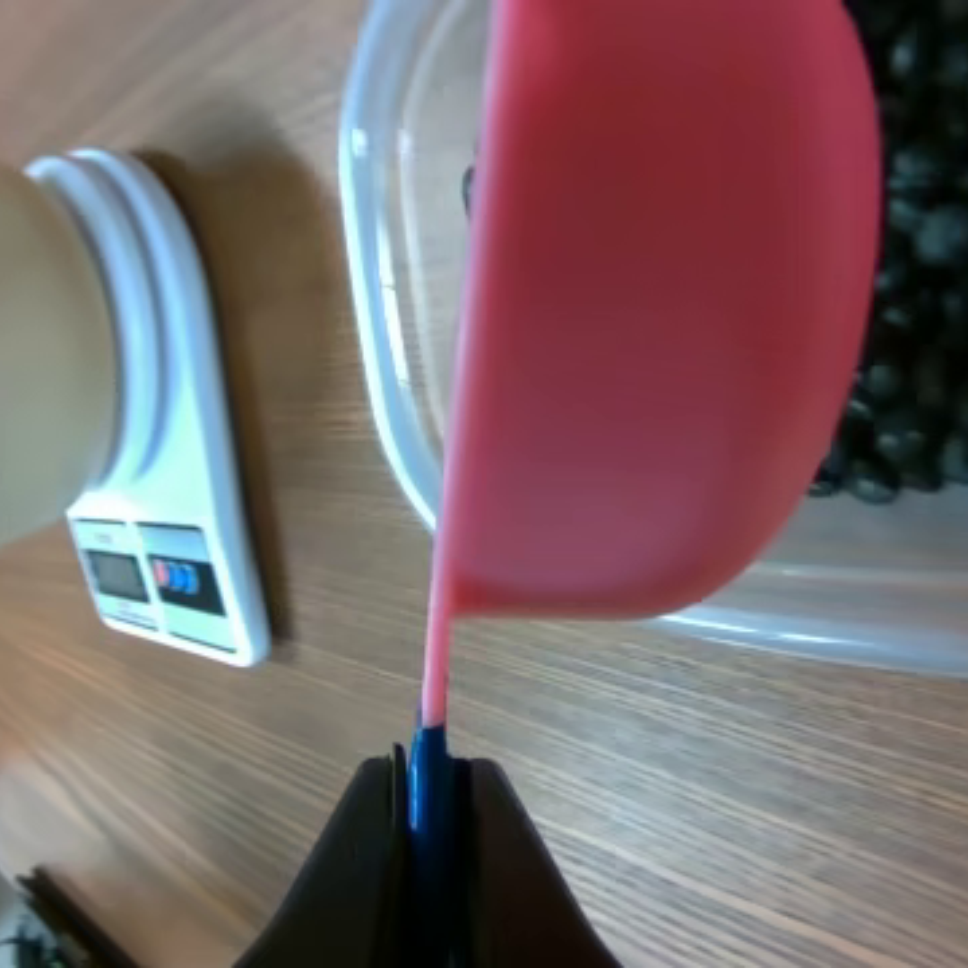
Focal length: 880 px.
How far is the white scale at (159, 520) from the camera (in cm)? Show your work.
True size ~ 21.5 cm
Edge pixels: (93, 151), (181, 648)
Size in the image = sqrt((181 - 93)**2 + (648 - 151)**2) = 505 px
Depth = focal length * true size / size in the image = 880 * 21.5 / 505 = 37.5 cm
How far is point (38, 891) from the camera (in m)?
0.700
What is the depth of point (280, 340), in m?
0.321
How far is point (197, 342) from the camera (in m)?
0.334
